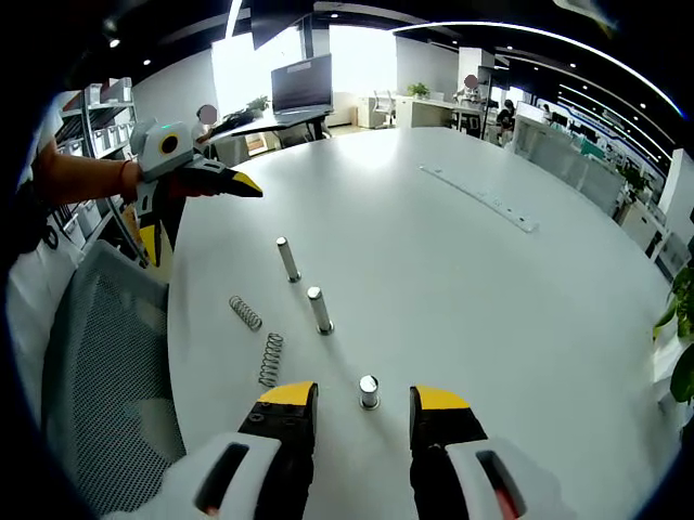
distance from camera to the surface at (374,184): 434 mm
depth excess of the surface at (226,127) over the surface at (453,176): 1338 mm
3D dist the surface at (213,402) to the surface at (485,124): 4362 mm
